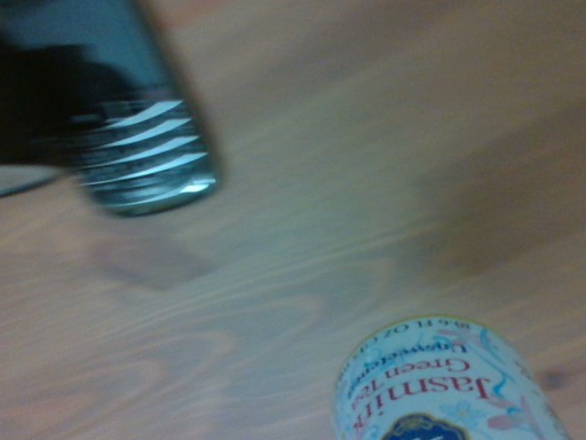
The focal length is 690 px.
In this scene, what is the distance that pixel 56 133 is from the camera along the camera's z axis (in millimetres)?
296

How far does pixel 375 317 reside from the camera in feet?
1.018

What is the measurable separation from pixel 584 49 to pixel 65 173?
0.745 feet

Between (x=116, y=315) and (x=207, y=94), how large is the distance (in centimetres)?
11.1

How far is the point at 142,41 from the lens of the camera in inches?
11.56

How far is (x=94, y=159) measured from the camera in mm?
301

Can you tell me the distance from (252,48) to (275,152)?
0.046m

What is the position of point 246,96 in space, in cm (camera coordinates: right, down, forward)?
(-2.0, -5.4, 30.6)

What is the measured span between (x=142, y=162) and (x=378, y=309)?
0.122 meters

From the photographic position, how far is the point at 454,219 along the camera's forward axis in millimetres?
301

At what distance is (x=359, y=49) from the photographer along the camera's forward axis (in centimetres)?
29.7

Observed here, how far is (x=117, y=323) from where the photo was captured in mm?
327

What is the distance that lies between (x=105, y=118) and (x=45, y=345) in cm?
11.5

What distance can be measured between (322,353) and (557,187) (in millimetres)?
126

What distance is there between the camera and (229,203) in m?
0.313

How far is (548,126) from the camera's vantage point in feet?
0.948

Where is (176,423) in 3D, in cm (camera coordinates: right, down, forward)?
(-5.5, 9.7, 33.0)

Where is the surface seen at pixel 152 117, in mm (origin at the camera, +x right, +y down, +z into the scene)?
(-59, -43, 297)
